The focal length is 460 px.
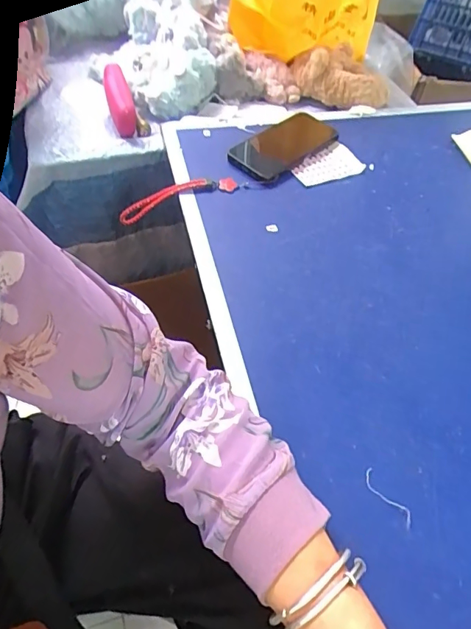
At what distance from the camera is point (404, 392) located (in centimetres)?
43.2

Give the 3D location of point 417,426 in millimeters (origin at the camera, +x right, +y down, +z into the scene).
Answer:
(165, 101, 413)

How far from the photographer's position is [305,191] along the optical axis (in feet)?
1.954

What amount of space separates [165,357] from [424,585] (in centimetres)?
25.3

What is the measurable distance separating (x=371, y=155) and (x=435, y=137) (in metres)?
0.123

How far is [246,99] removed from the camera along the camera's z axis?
2.351ft

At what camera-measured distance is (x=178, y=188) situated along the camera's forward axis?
1.858 ft

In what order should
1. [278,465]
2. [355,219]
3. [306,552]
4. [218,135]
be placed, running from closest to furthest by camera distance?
1. [306,552]
2. [278,465]
3. [355,219]
4. [218,135]

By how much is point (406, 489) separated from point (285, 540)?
0.138 metres

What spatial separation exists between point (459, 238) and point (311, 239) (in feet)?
0.613

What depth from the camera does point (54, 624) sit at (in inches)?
18.06

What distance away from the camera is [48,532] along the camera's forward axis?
1.385 feet

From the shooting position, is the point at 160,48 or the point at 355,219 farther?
the point at 160,48

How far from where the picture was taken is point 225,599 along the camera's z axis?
390 millimetres

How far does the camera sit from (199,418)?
341mm

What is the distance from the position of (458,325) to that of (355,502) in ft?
0.748

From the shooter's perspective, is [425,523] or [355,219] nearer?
[425,523]

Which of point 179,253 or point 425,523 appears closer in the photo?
point 425,523

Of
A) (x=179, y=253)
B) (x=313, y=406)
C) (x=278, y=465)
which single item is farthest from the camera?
(x=179, y=253)

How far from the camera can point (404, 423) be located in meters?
0.414

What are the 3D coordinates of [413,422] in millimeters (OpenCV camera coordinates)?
(161, 98, 415)

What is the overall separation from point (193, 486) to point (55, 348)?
136mm

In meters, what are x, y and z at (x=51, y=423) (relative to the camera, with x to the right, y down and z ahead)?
(-0.193, 0.114, 0.479)
